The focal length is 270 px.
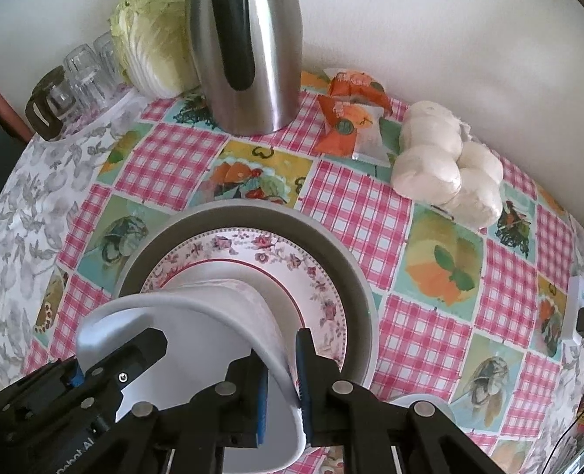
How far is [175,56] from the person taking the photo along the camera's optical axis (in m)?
0.269

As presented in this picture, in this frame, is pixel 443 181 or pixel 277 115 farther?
pixel 277 115

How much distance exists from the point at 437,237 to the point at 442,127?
0.132 metres

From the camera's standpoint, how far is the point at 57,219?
0.290m

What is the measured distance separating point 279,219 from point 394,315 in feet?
0.511

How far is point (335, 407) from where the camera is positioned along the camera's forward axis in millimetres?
69

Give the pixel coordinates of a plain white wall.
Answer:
(476, 33)

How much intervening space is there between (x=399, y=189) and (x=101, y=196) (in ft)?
1.261

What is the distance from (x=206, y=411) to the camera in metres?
0.061

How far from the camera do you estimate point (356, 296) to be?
0.214 meters

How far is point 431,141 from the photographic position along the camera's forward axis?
0.841ft

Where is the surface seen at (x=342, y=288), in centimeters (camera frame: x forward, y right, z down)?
(21.6, 4.2, 4.2)

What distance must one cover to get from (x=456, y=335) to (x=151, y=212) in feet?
1.284

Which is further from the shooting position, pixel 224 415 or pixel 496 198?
pixel 496 198

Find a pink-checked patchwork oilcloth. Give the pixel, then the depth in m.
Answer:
(349, 195), 0.301 m

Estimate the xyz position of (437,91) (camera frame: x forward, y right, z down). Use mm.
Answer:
(346, 238, -244)

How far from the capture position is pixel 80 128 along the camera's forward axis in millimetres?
351

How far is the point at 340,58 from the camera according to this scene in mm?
367

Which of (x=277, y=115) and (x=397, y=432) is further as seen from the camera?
(x=277, y=115)
